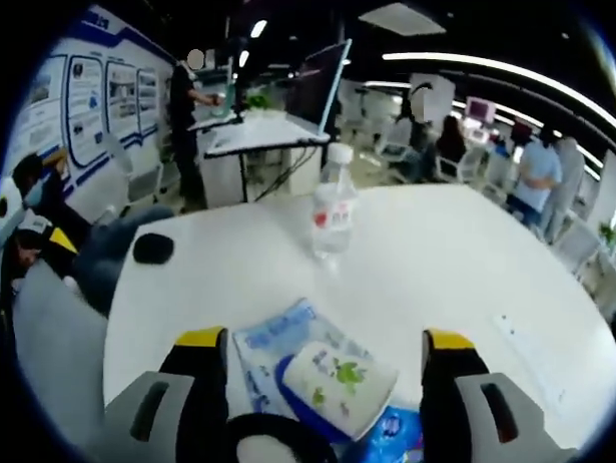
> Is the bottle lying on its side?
No, the bottle is standing upright.
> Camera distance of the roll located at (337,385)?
12.5 centimetres
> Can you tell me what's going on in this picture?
A gripper's two jaws reach over a white table holding a clear bottle and some small packaged items, with several people in a busy office-like room behind it.
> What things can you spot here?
Table, bottle, packets, dark rounded object, gripper jaws, chairs, large screen, wall posters, people, ceiling lights
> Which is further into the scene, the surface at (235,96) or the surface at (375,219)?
the surface at (235,96)
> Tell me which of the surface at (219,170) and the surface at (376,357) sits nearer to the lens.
the surface at (376,357)
